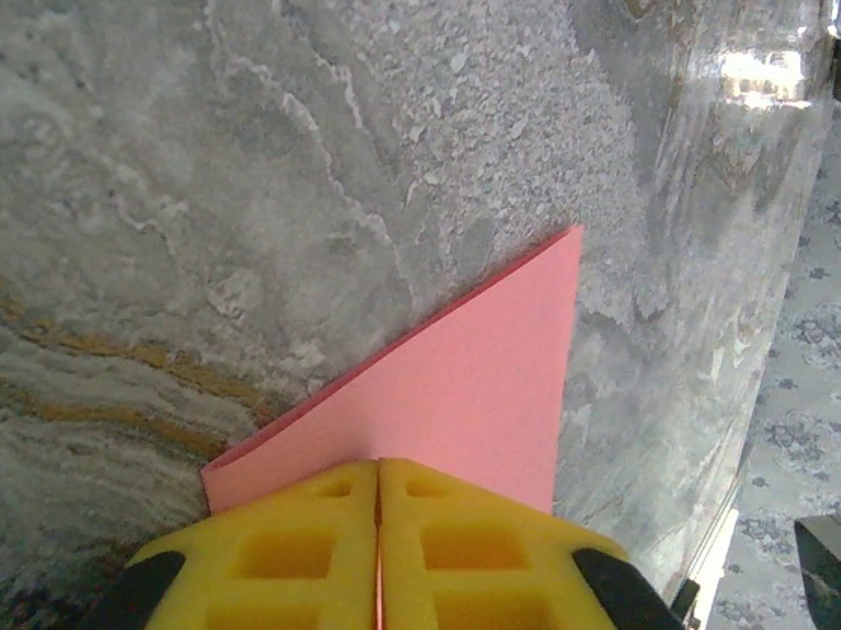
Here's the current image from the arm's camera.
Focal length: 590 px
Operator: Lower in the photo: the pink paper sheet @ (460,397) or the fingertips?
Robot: the fingertips
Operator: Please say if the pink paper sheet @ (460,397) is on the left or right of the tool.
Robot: right
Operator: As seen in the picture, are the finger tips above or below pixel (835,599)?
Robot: above
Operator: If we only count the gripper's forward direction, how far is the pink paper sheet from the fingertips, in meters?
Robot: 0.022
